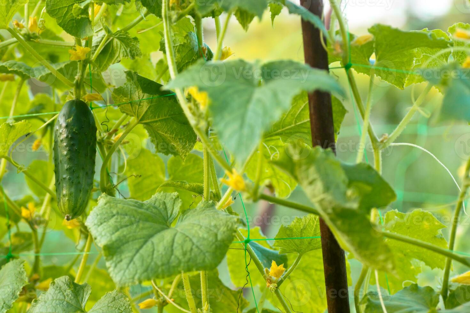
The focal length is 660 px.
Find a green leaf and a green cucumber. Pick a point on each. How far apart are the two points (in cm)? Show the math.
Green leaf: at (251, 95), depth ≈ 44.9 cm
Green cucumber: at (74, 157), depth ≈ 63.6 cm
Offset across the image ≈ 17.3 cm
Depth offset = 63.6 − 44.9 = 18.7 cm
Straight-line distance = √(offset across the image² + depth offset²) = √(17.3² + 18.7²) = 25.5 cm
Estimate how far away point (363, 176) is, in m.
0.480
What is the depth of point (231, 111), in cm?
43.8
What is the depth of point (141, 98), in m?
0.631
